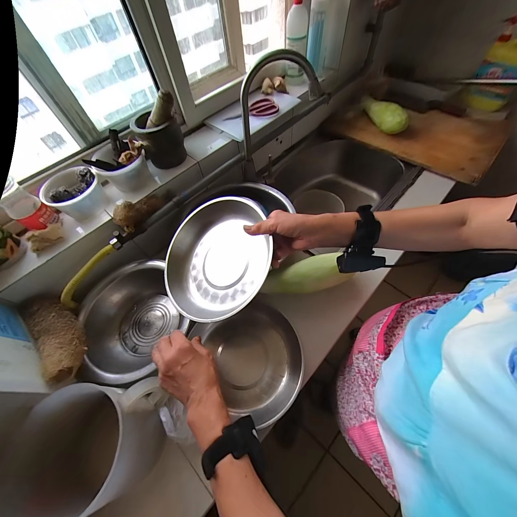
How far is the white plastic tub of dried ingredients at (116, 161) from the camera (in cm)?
54.3
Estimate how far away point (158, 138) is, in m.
0.523
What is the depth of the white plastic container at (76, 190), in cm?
50.8
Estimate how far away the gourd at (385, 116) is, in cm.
82.8
